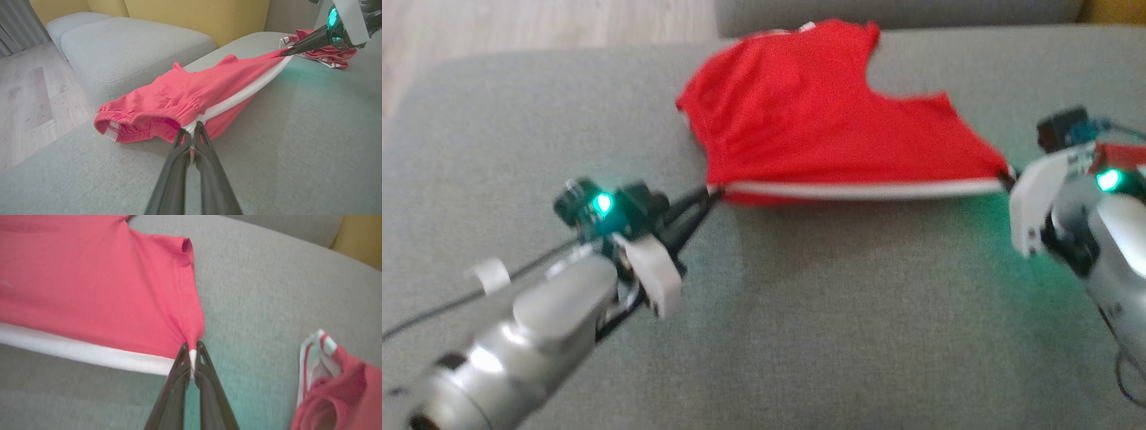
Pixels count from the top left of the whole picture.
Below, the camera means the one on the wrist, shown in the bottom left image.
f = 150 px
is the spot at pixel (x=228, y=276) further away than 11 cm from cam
Yes

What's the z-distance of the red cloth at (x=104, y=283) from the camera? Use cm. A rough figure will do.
13 cm

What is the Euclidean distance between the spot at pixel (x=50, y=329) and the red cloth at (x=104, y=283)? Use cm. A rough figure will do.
6 cm

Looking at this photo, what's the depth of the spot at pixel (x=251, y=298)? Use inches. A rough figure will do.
6 in

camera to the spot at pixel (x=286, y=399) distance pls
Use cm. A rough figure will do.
13 cm

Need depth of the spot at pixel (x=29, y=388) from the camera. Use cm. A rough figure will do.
12 cm

